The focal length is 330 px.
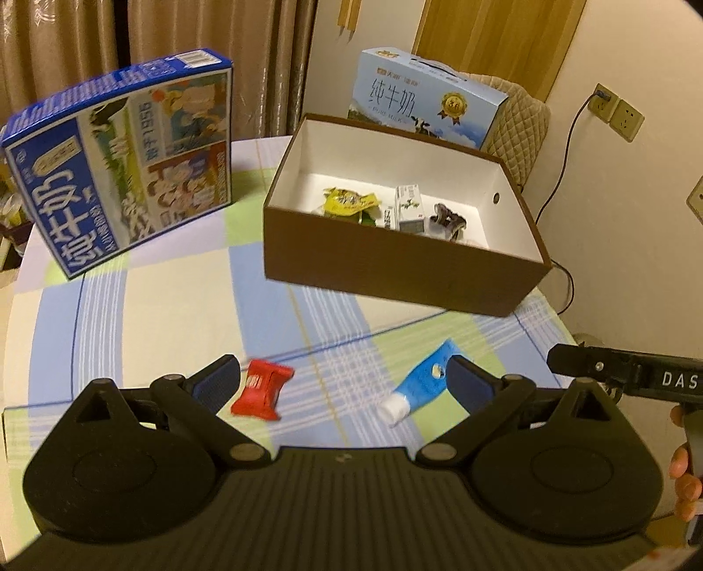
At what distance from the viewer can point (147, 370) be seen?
302mm

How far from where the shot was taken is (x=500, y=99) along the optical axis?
47.0 centimetres

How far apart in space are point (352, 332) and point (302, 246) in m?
0.115

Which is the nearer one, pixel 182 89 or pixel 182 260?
pixel 182 89

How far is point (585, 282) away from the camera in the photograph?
2.562 feet

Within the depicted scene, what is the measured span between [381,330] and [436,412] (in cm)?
11.8

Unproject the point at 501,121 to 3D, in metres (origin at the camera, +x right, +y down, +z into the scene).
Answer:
(0.415, -0.415, 0.720)

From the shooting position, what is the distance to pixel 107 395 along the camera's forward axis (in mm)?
70

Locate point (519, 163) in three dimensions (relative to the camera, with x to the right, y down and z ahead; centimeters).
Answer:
(52.4, -34.6, 83.7)

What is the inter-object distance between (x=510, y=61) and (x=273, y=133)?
111.9 centimetres

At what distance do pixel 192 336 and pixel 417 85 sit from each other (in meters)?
0.533

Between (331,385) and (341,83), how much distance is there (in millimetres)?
992

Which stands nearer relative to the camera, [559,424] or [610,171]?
[559,424]

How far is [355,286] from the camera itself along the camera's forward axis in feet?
1.313

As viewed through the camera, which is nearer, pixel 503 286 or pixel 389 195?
pixel 503 286

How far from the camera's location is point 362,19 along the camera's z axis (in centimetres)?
71.8

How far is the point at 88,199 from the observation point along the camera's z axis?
0.291 meters

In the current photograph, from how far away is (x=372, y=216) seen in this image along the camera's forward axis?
464 millimetres

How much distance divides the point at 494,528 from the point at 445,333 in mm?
381

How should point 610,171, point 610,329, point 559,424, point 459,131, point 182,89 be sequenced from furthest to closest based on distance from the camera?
point 610,329 → point 610,171 → point 459,131 → point 182,89 → point 559,424

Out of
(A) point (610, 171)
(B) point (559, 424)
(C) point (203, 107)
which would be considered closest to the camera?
(B) point (559, 424)

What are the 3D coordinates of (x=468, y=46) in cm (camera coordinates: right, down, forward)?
(28.6, -53.5, 57.4)

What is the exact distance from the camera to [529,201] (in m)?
0.938
